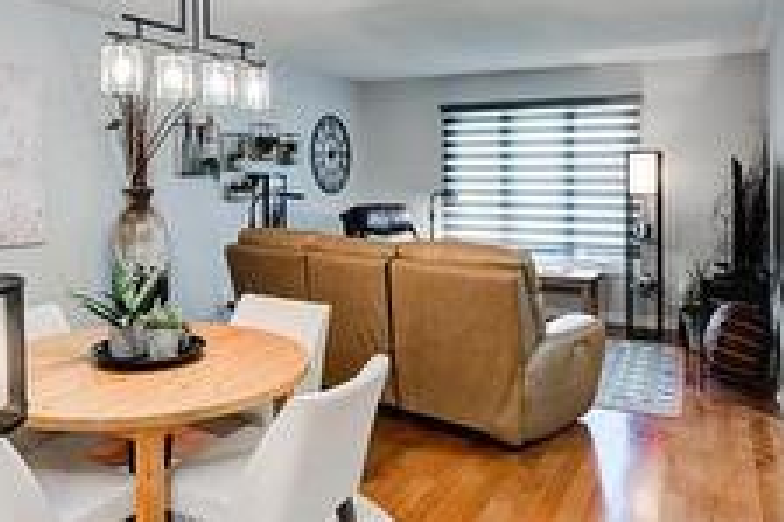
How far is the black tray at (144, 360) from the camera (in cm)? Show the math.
Opposite edges: (92, 357), (204, 351)
True span ≈ 36.8 cm
Span in pixels = √((204 - 92)² + (357 - 351)²) = 112 px
Focal length ≈ 670 px
Distance = focal length · true span / span in pixels = 670 · 36.8 / 112 = 220.1 cm
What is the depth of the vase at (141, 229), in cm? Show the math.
Opposite edges: (144, 186), (144, 269)
True span ≈ 28.7 cm
Span in pixels = 269 - 186 = 83 px
Distance = focal length · true span / span in pixels = 670 · 28.7 / 83 = 231.7 cm
